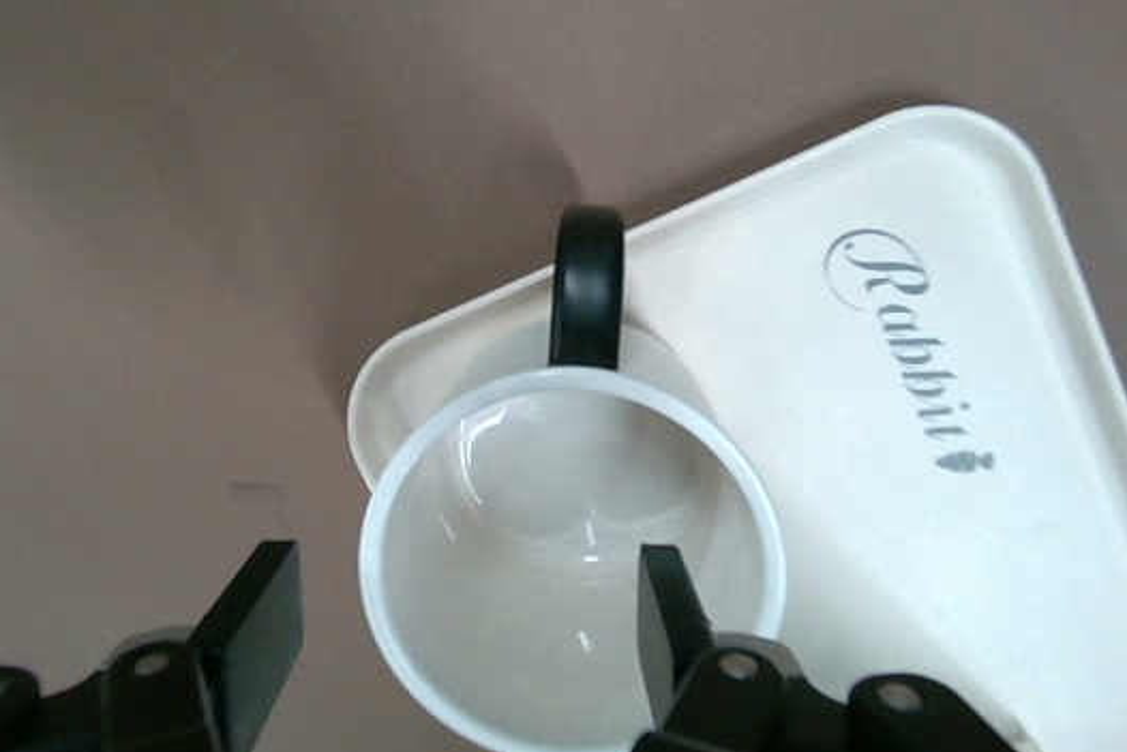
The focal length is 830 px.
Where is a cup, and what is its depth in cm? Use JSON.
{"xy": [519, 502], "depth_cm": 26.9}
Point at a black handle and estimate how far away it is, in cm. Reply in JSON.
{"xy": [585, 309], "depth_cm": 18.8}
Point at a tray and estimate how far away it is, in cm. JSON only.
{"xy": [877, 309], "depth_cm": 25.2}
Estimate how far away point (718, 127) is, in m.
0.249
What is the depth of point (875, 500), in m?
0.263
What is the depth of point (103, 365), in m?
0.279
